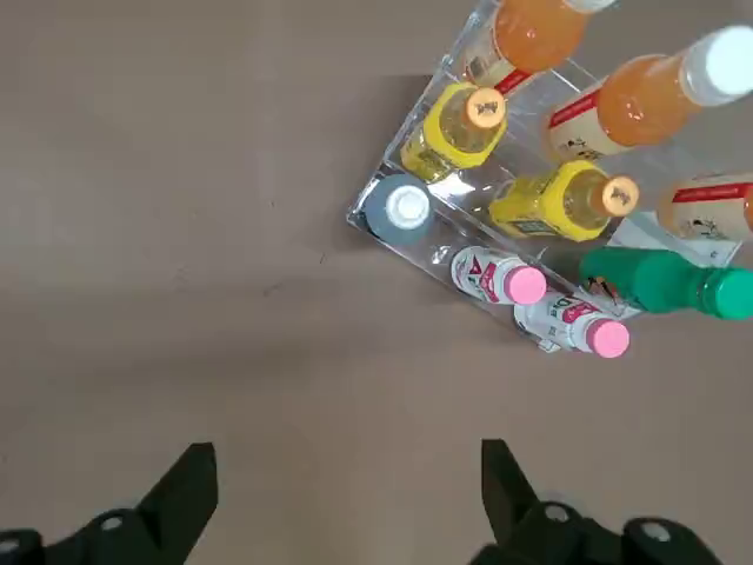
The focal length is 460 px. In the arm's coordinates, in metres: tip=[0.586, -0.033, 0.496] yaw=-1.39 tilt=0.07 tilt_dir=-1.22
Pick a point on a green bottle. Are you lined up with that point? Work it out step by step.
Green bottle: at (654, 279)
Spot straight below the gripper: (350, 287)
Offset right in the picture: about 0.293 m
Offset up in the picture: about 0.028 m
Picture right, in the arm's axes = (cos(yaw), sin(yaw)) = (cos(-1.39), sin(-1.39)) = (0.180, -0.984)
Picture up, in the arm's axes = (-sin(yaw), cos(yaw)) = (0.984, 0.180)
Move = offset right * picture right + offset up * picture up = 0.293 * (0.180, -0.984) + 0.028 * (0.984, 0.180) = (0.080, -0.283) m
Goal = tip + move = (0.586, -0.033) + (0.080, -0.283) = (0.666, -0.316) m
Distance to move = sqrt(0.080^2 + (-0.283)^2) = 0.294 m
Lined up (within 0.02 m)? 0.294 >= 0.02, so no
